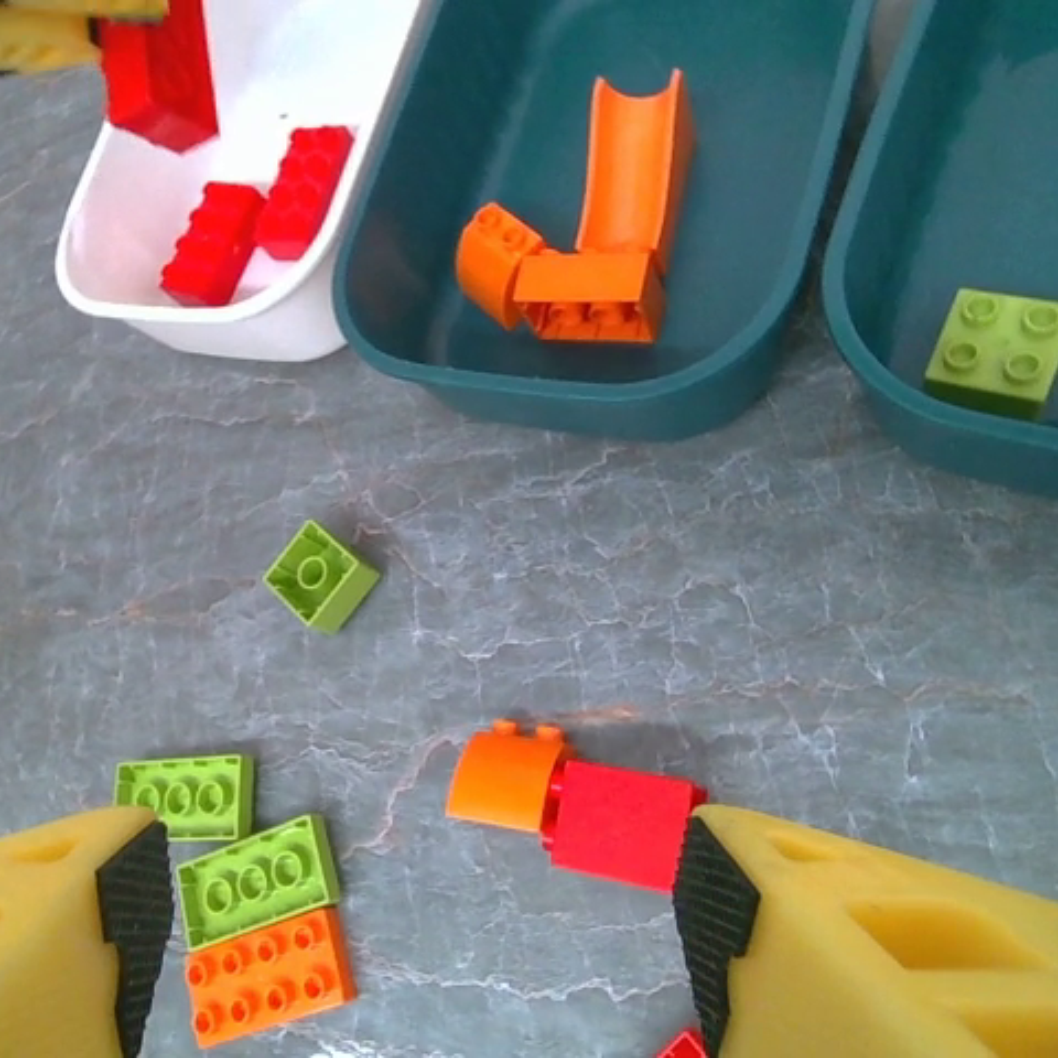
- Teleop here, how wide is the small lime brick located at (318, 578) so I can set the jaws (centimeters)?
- About 3.7cm, judging by the image.
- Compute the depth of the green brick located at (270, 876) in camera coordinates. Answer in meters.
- About 0.318m from the camera.
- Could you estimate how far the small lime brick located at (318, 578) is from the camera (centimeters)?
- Approximately 34.6cm.
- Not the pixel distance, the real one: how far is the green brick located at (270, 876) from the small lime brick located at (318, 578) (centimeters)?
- About 11.3cm.
